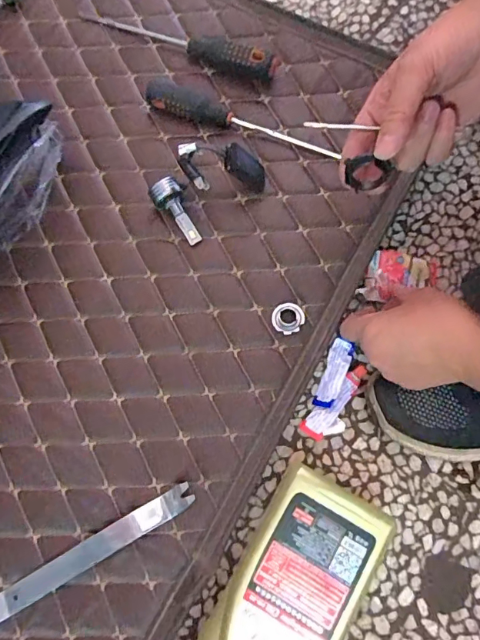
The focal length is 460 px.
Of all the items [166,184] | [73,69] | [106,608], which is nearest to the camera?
[106,608]

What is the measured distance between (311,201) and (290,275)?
8.8cm

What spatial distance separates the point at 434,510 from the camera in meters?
0.442

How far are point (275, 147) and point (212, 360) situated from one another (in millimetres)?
248

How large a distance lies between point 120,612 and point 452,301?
39.2cm

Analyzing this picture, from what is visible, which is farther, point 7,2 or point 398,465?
point 7,2

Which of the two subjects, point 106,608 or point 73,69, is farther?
point 73,69

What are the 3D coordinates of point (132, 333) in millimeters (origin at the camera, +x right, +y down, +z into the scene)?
(-110, 14, 477)

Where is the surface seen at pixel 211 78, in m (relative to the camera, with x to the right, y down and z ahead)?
(-0.033, -0.282, 0.545)

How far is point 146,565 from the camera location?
0.420m

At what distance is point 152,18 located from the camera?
0.559 metres

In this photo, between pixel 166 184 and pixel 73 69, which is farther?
pixel 73 69

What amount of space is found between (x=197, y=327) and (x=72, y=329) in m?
0.128

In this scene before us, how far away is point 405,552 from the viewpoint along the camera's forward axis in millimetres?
433

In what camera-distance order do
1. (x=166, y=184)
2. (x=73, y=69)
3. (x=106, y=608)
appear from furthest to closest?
(x=73, y=69) → (x=166, y=184) → (x=106, y=608)

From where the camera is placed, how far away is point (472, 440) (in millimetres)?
425

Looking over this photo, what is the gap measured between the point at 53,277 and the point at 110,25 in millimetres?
318

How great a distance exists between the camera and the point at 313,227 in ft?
1.627

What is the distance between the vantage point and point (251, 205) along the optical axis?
0.504 m

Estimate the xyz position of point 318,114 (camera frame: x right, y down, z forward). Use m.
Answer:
(0.089, -0.233, 0.525)

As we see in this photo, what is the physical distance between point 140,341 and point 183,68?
32.9 centimetres

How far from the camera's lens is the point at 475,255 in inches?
19.60

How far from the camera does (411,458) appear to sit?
1.484 ft
